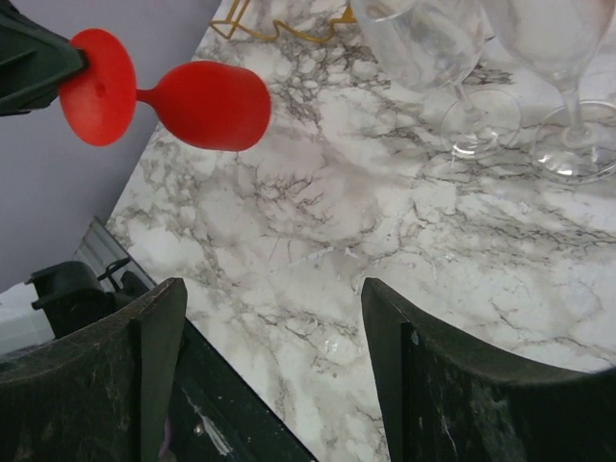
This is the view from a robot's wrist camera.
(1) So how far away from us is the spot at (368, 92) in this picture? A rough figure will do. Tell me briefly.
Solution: Relative to the camera, the spot at (368, 92) sits at a depth of 46 cm.
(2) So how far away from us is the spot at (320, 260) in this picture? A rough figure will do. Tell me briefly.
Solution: Relative to the camera, the spot at (320, 260) sits at a depth of 44 cm.
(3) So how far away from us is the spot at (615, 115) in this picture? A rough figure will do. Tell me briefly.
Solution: Relative to the camera, the spot at (615, 115) sits at a depth of 32 cm.
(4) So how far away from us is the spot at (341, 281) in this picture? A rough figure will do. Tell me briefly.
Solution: Relative to the camera, the spot at (341, 281) sits at a depth of 41 cm.
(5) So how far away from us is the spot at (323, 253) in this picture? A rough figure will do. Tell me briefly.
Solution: Relative to the camera, the spot at (323, 253) sits at a depth of 44 cm.
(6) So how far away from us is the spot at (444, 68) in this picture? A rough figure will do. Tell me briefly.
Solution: Relative to the camera, the spot at (444, 68) sits at a depth of 27 cm.
